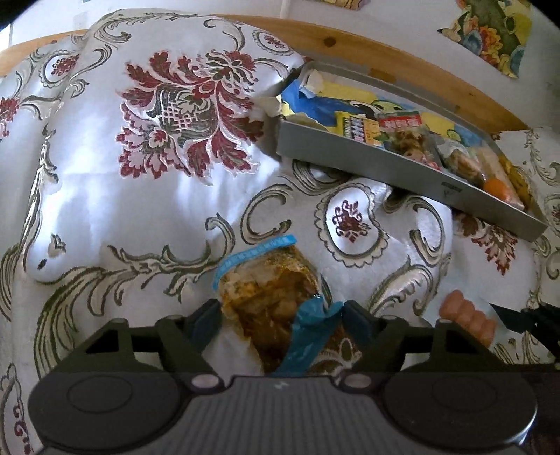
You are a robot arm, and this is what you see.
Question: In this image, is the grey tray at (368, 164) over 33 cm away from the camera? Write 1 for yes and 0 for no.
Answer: 0

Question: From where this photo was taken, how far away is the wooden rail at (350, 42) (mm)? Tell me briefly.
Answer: The wooden rail at (350, 42) has a depth from the camera of 335 mm.

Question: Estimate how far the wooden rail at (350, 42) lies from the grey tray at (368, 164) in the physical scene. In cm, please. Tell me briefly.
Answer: The grey tray at (368, 164) and the wooden rail at (350, 42) are 30.1 cm apart.

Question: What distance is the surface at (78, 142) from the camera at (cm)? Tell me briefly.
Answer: Looking through the camera, the surface at (78, 142) is about 12.8 cm away.

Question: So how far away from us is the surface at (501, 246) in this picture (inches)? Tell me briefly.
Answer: In camera coordinates, the surface at (501, 246) has a depth of 8.2 in.

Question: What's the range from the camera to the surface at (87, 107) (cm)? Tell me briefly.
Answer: The surface at (87, 107) lies at roughly 13.7 cm from the camera.

